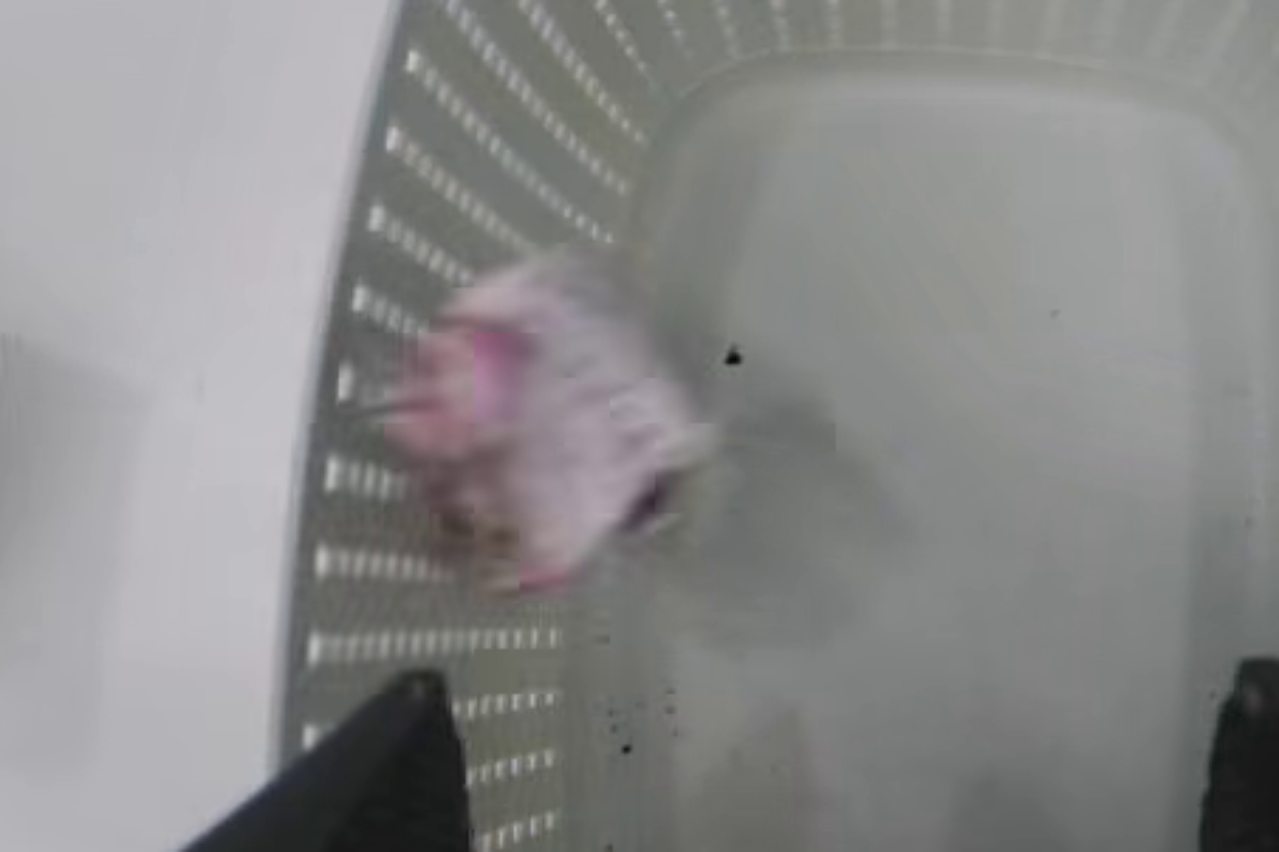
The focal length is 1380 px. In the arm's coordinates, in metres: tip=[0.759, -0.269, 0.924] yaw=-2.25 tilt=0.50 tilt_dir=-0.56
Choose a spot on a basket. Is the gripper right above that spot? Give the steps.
Basket: pixel (1091, 173)
Where the gripper would land: (862, 605)
Offset right in the picture ≈ 0.044 m
Offset up in the picture ≈ 0.081 m
Picture right, in the arm's axes = (cos(yaw), sin(yaw)) = (cos(-2.25), sin(-2.25)) = (-0.628, -0.778)
Picture up, in the arm's axes = (-sin(yaw), cos(yaw)) = (0.778, -0.628)
Move = offset right × picture right + offset up × picture up = 0.044 × (-0.628, -0.778) + 0.081 × (0.778, -0.628) = (0.035, -0.085) m
Goal = tip + move = (0.759, -0.269) + (0.035, -0.085) = (0.794, -0.354) m
Length of the move = √(0.035² + (-0.085)²) = 0.092 m
Lined up (within 0.02 m)? 0.092 ≥ 0.02, so no
